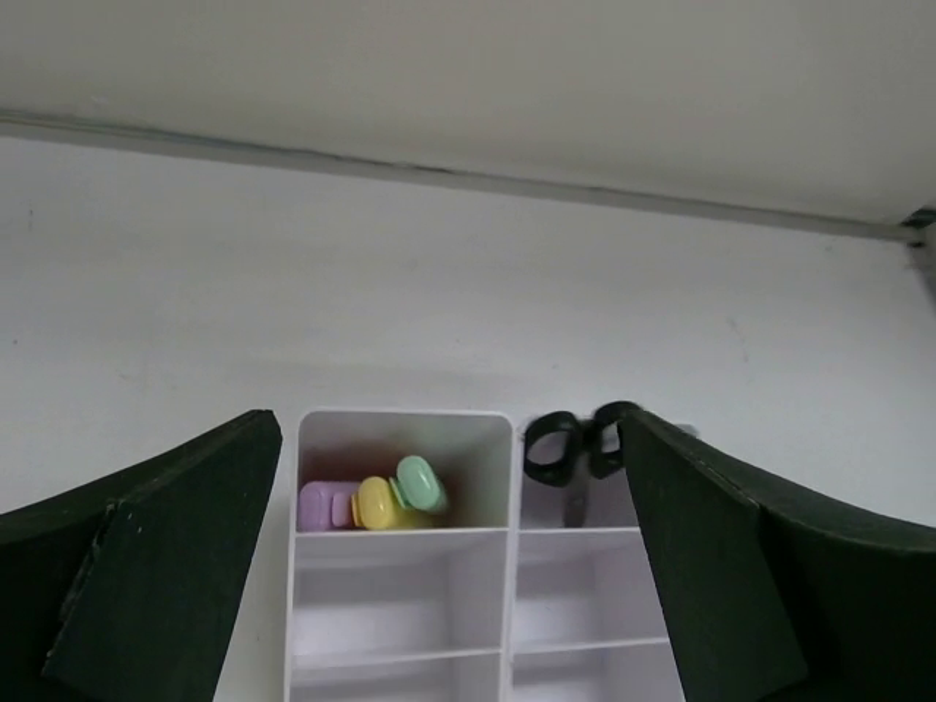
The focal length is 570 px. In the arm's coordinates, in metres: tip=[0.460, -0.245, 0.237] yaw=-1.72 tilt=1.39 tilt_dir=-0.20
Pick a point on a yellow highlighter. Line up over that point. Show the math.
Yellow highlighter: pixel (375, 508)
Where the gripper would land: (389, 517)
Offset right in the image ~ -0.007 m
Offset up in the image ~ 0.003 m
Image right, in the arm's axes = (cos(yaw), sin(yaw)) = (cos(-1.72), sin(-1.72)) = (-0.149, -0.989)
Image up, in the arm's axes = (-sin(yaw), cos(yaw)) = (0.989, -0.149)
Move = offset right * image right + offset up * image up = -0.007 * (-0.149, -0.989) + 0.003 * (0.989, -0.149) = (0.004, 0.006) m
Target = tip + move = (0.460, -0.245) + (0.004, 0.006) = (0.464, -0.239) m
Distance to move = sqrt(0.004**2 + 0.006**2) = 0.007 m
Lined up before the move (within 0.02 m)? 0.007 < 0.02, so yes
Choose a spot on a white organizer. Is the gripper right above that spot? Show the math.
White organizer: pixel (495, 606)
Where the gripper would land: (389, 517)
Offset right in the image ~ 0.054 m
Offset up in the image ~ -0.033 m
Image right, in the arm's axes = (cos(yaw), sin(yaw)) = (cos(-1.72), sin(-1.72)) = (-0.149, -0.989)
Image up, in the arm's axes = (-sin(yaw), cos(yaw)) = (0.989, -0.149)
Move = offset right * image right + offset up * image up = 0.054 * (-0.149, -0.989) + (-0.033) * (0.989, -0.149) = (-0.041, -0.048) m
Target = tip + move = (0.460, -0.245) + (-0.041, -0.048) = (0.419, -0.293) m
Distance to move = sqrt((-0.041)**2 + (-0.048)**2) = 0.063 m
Lined up (within 0.02 m)? 0.063 >= 0.02, so no
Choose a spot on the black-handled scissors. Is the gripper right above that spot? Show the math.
Black-handled scissors: pixel (582, 438)
Where the gripper would land: (389, 517)
Offset right in the image ~ 0.085 m
Offset up in the image ~ 0.036 m
Image right, in the arm's axes = (cos(yaw), sin(yaw)) = (cos(-1.72), sin(-1.72)) = (-0.149, -0.989)
Image up, in the arm's axes = (-sin(yaw), cos(yaw)) = (0.989, -0.149)
Move = offset right * image right + offset up * image up = 0.085 * (-0.149, -0.989) + 0.036 * (0.989, -0.149) = (0.023, -0.089) m
Target = tip + move = (0.460, -0.245) + (0.023, -0.089) = (0.483, -0.334) m
Distance to move = sqrt(0.023**2 + (-0.089)**2) = 0.092 m
Lined up (within 0.02 m)? 0.092 >= 0.02, so no
